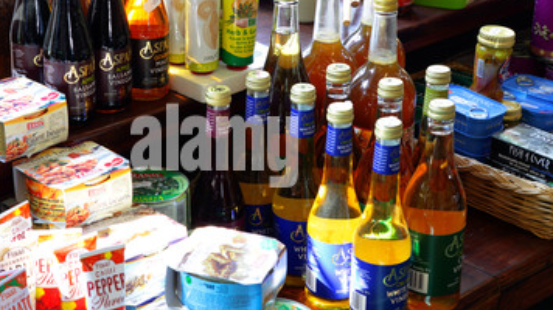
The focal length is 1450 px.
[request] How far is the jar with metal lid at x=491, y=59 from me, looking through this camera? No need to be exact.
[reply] It's 2.0 m away.
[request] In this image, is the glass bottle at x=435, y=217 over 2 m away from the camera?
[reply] Nope
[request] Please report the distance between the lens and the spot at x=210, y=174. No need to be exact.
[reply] I'd estimate 1.7 m.
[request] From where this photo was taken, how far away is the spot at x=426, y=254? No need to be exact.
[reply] Roughly 1.7 m.
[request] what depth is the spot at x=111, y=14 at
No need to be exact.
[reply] Its depth is about 1.7 m.
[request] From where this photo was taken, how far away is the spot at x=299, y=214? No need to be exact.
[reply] 1.7 m.
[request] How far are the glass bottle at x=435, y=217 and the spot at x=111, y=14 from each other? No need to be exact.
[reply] approx 0.5 m
